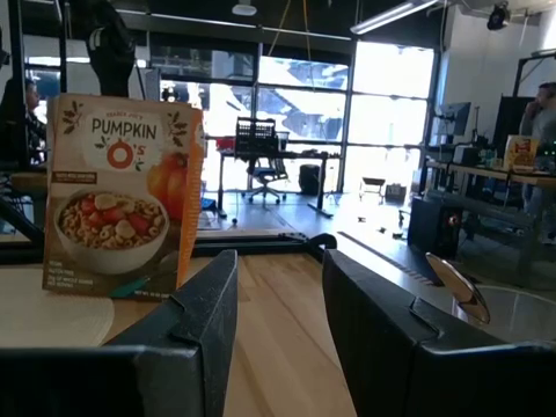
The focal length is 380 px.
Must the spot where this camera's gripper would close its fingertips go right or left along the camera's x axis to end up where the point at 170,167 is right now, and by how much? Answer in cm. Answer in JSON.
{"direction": "left", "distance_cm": 14.0}

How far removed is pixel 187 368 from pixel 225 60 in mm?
5005

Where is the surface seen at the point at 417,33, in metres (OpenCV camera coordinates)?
(1.761, -2.227, 4.960)

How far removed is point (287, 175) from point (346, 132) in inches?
45.92

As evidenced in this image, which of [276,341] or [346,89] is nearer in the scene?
[276,341]

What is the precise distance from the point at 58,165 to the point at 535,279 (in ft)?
11.518

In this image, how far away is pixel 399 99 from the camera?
5.110 metres

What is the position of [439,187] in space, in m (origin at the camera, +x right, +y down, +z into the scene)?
(1.527, -0.203, 3.741)

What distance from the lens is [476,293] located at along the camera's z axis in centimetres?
25.9

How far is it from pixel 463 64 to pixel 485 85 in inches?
14.54

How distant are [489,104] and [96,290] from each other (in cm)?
503.4

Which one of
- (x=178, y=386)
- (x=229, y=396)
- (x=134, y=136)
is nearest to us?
(x=178, y=386)

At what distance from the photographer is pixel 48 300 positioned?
0.537 metres

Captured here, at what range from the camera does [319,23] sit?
4.750 meters

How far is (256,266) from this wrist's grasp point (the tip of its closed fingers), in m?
0.600

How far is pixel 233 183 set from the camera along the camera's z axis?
456.7 centimetres

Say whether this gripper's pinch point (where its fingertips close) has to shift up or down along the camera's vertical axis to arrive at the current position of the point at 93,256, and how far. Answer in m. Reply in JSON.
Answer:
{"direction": "down", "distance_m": 0.047}

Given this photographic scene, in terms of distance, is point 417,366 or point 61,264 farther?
point 61,264

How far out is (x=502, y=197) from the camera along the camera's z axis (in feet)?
10.879

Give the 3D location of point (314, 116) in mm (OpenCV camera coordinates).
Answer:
(463, -1199, 5022)

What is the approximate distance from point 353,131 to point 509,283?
2766 millimetres

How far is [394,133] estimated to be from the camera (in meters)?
5.193

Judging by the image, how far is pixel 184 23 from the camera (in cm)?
450.2

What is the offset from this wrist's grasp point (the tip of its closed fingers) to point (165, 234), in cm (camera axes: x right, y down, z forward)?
(-15.3, 1.6, 38.8)

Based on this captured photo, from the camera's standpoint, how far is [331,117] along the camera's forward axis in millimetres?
5059

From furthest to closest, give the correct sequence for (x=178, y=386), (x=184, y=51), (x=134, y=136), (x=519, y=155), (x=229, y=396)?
(x=184, y=51) > (x=519, y=155) > (x=134, y=136) > (x=229, y=396) > (x=178, y=386)

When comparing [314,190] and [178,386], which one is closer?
[178,386]
